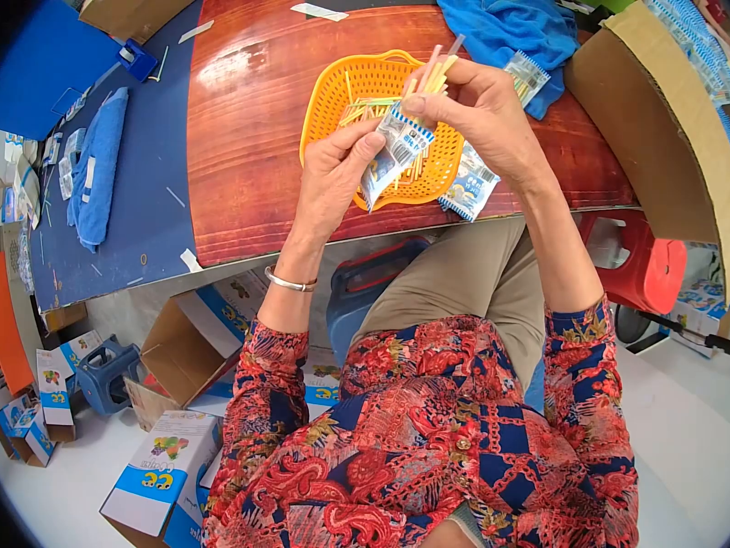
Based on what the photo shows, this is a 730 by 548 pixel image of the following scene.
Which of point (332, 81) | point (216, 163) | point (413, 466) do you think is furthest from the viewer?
point (216, 163)

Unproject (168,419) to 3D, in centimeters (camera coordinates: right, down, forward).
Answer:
(-63.0, 45.7, 64.5)

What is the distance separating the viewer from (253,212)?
0.412 meters

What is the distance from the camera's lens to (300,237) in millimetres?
269

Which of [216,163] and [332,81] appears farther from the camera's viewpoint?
[216,163]

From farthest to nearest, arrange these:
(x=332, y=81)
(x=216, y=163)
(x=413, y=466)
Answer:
(x=216, y=163), (x=332, y=81), (x=413, y=466)

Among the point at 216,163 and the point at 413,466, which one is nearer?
the point at 413,466

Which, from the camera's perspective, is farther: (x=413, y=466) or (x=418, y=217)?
(x=418, y=217)

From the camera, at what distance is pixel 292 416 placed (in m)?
0.276

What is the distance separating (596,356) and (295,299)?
13.21 inches

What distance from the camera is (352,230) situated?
0.405 metres

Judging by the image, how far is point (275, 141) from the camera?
15.36 inches

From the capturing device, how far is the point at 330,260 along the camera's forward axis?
107.5cm

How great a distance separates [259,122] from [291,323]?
31.5 centimetres

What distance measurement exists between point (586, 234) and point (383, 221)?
0.888 metres

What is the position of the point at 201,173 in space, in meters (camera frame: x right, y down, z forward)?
(-0.282, -0.170, 0.402)

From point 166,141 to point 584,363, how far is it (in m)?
0.715

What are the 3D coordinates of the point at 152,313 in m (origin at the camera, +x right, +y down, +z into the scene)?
(-1.131, 0.205, 1.174)

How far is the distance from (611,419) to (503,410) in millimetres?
114

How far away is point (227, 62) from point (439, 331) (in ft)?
1.935

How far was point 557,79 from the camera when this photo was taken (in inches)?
11.71

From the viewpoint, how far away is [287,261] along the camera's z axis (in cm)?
28.3

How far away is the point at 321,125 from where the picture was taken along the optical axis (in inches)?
13.26
